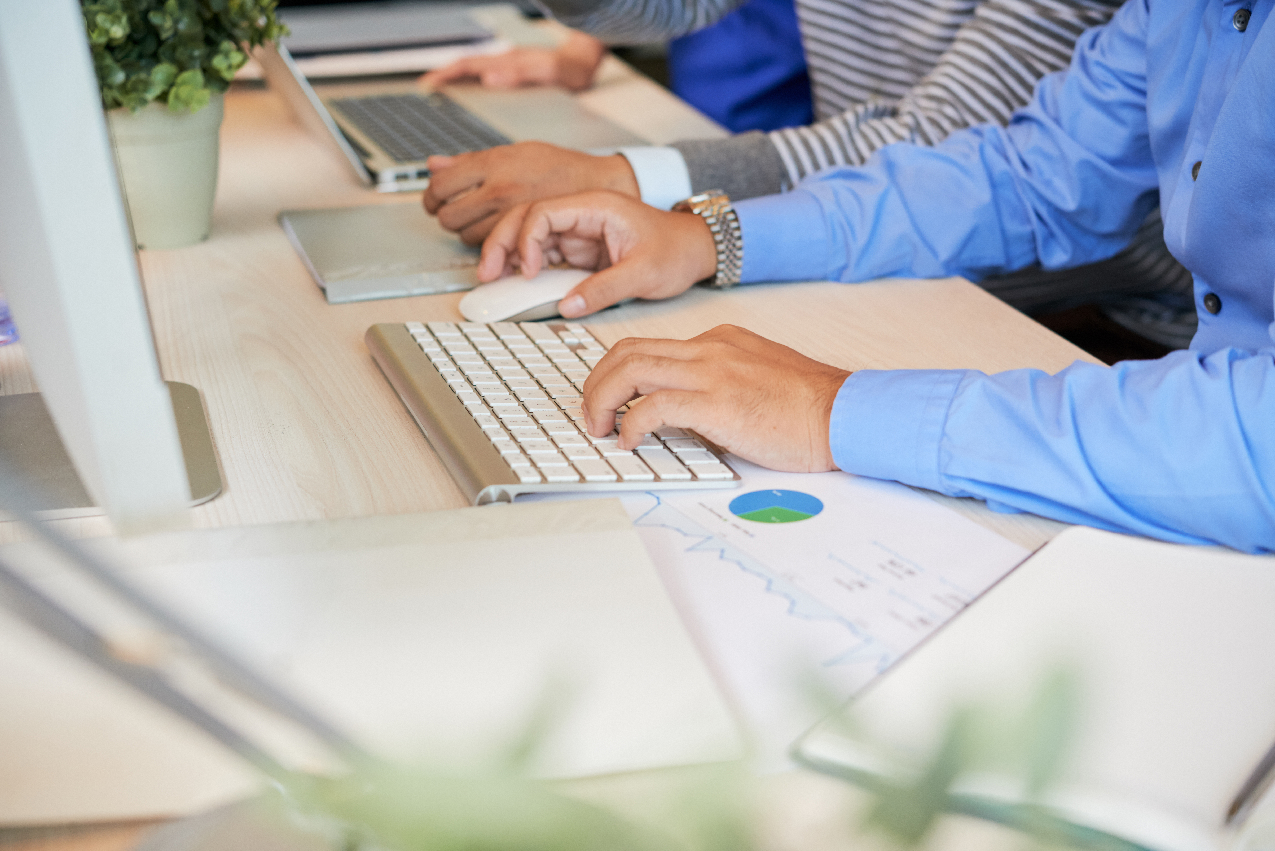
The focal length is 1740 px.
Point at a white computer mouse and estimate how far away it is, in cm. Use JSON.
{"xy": [520, 296], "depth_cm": 111.6}
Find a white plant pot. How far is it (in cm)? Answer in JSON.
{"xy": [167, 171], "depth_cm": 119.4}
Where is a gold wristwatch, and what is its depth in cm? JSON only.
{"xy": [721, 234], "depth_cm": 118.3}
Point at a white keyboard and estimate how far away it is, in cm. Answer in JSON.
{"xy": [526, 411], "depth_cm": 96.6}
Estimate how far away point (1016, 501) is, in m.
0.925
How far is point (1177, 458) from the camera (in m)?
0.902
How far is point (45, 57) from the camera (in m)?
0.676
